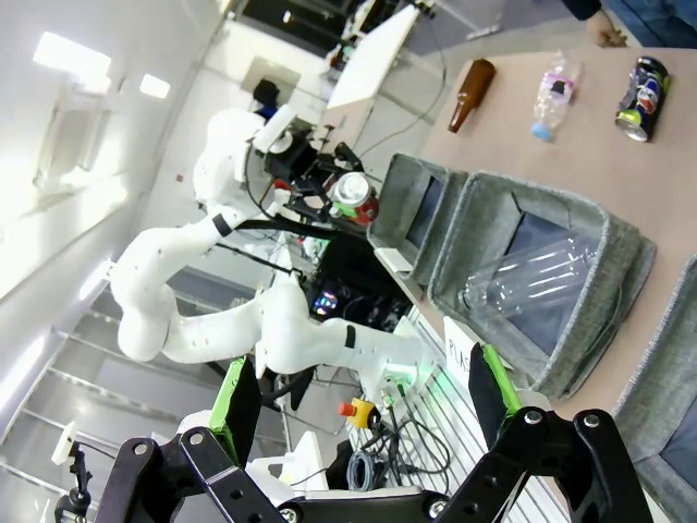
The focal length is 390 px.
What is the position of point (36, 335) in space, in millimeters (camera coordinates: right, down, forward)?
(-3213, 667, 3136)

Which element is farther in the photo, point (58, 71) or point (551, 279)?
point (58, 71)

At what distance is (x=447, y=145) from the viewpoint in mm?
920

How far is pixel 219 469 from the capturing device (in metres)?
0.096

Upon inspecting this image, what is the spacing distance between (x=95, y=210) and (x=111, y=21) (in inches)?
83.64

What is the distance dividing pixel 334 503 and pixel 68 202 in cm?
411.9

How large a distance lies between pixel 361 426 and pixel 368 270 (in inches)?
51.88

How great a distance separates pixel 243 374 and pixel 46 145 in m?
3.447

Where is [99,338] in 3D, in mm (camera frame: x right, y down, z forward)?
(-2936, 802, 3987)

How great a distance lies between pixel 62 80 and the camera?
2246 mm

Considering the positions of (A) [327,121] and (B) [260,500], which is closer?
(B) [260,500]

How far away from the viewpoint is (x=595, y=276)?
337mm

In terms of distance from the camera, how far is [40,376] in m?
3.136

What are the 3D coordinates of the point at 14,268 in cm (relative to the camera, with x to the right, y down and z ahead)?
(-279.4, -1.3, 246.8)

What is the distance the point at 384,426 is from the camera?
3.177 ft

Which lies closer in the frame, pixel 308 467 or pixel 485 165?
pixel 485 165

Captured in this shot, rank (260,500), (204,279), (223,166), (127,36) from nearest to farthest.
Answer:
(260,500), (223,166), (127,36), (204,279)

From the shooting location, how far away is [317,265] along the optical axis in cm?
220.5

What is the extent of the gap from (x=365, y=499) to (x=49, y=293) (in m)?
4.428

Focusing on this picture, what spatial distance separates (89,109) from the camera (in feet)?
9.342

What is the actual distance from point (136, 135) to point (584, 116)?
16.120 feet

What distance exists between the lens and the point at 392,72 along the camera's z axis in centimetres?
180.4

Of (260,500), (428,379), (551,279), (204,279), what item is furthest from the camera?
(204,279)
